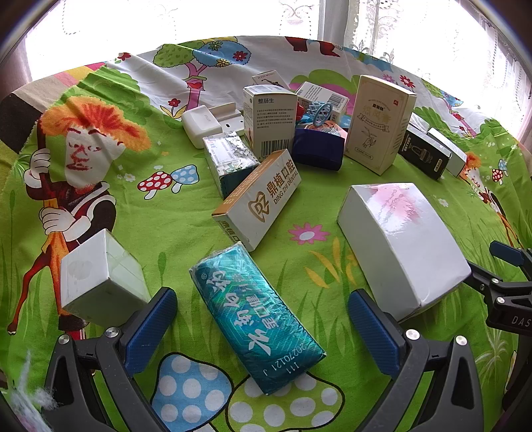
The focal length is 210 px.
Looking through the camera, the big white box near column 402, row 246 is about 0.092 m away.
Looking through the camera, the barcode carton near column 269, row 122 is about 0.160 m away.
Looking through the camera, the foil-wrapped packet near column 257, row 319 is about 0.079 m away.
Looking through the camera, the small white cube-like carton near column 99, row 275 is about 0.070 m away.
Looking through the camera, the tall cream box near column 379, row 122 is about 0.154 m away.
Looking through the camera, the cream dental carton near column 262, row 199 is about 0.129 m away.
